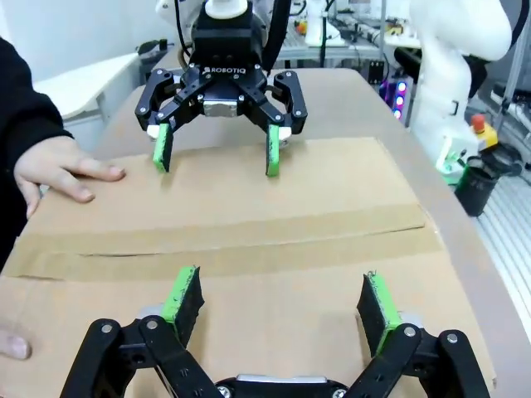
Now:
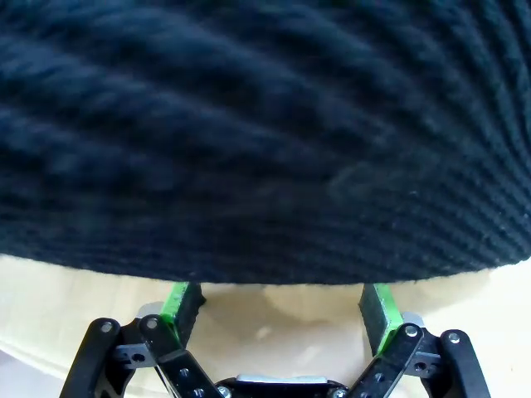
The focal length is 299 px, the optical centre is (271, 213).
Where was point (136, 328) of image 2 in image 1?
on the gripper
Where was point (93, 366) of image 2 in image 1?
on the gripper
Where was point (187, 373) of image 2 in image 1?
on the gripper
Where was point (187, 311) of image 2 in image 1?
on the gripper
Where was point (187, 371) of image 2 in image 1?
on the gripper
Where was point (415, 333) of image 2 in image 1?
on the gripper
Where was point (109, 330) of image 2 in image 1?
on the gripper
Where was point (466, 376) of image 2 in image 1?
on the gripper
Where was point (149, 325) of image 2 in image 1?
on the gripper
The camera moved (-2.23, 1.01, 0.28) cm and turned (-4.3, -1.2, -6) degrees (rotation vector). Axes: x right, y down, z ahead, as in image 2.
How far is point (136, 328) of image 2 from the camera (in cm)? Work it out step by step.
Same point in image 1: it moves with the camera, so can't triangulate
Depth by eye ≈ 11.6 cm
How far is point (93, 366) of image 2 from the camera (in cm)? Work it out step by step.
Same point in image 1: it moves with the camera, so can't triangulate
Depth by eye ≈ 8.9 cm
